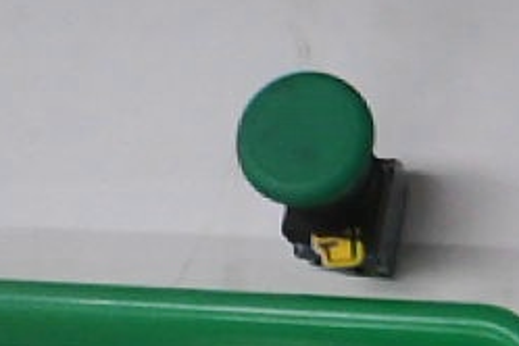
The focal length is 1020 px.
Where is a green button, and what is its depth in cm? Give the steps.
Position in the image: (309, 130)
Opposite edges: (305, 71), (305, 207)
Size in pixels = 207 - 71 = 136 px
Real size ≈ 3.9 cm
Distance from the camera = focal length · real size / size in pixels = 1020 · 3.9 / 136 = 29.2 cm
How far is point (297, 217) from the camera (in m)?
0.306
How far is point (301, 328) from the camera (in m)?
0.314
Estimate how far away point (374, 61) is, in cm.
36.8
